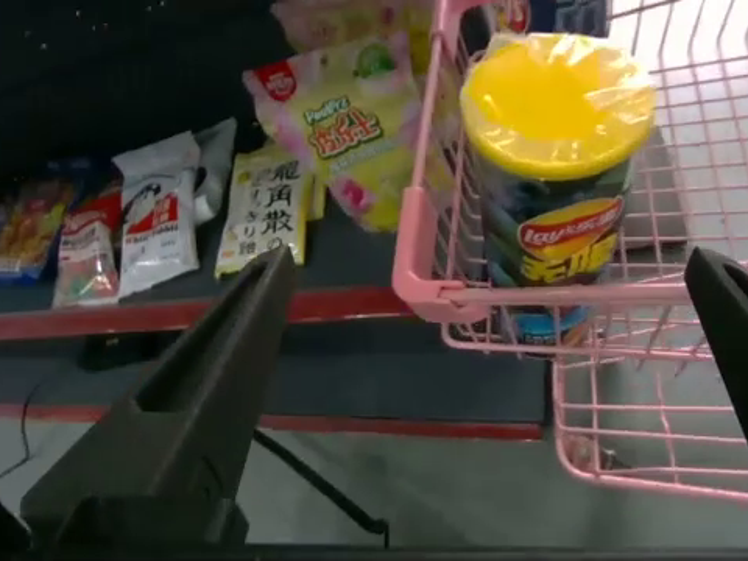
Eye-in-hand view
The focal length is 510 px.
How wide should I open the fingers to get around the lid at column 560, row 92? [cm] My estimate is 6.8 centimeters.
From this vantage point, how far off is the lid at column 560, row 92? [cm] I'd say 18.2 centimeters.
